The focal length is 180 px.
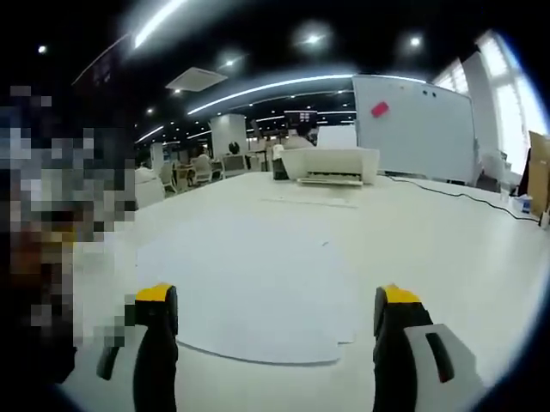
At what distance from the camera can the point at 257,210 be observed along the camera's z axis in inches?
18.25

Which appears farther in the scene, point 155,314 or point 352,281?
point 352,281

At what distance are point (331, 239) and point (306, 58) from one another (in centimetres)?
378.7

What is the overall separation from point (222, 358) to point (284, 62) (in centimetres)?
402.2

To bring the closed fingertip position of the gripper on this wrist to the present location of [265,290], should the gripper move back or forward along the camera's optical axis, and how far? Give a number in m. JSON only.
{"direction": "forward", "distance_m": 0.065}

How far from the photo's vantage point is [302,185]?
0.714 metres

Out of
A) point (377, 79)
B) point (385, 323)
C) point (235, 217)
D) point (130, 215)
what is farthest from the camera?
point (377, 79)

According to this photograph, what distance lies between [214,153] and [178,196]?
15.948 ft

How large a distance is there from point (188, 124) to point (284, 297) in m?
5.999

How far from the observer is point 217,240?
0.318 metres

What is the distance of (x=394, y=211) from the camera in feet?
1.237

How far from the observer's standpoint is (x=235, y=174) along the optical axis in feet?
10.110

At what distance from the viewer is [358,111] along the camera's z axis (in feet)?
2.757

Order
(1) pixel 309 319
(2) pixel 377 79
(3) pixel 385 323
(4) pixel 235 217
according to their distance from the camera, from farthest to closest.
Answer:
(2) pixel 377 79 → (4) pixel 235 217 → (1) pixel 309 319 → (3) pixel 385 323

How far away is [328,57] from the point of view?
98.09 inches

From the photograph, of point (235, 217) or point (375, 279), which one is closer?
point (375, 279)

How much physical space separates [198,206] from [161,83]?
375.2 centimetres

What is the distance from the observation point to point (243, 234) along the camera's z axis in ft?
1.102

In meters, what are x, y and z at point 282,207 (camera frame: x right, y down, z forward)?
(0.017, -0.004, 0.472)

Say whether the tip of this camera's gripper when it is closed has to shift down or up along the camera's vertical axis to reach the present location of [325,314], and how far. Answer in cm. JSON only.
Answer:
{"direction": "down", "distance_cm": 4.8}

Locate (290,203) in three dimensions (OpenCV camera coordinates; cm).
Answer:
(4.2, -1.3, 49.8)

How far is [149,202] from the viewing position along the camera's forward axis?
170.4 cm

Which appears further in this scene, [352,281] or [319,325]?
[352,281]

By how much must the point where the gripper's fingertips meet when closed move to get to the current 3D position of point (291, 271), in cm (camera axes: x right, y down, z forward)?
(0.9, 2.6, 9.5)

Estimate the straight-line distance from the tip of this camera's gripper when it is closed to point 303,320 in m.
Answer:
0.057

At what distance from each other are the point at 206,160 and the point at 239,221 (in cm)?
336.0

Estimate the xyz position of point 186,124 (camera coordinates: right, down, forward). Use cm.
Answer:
(-280.2, -262.5, 472.0)
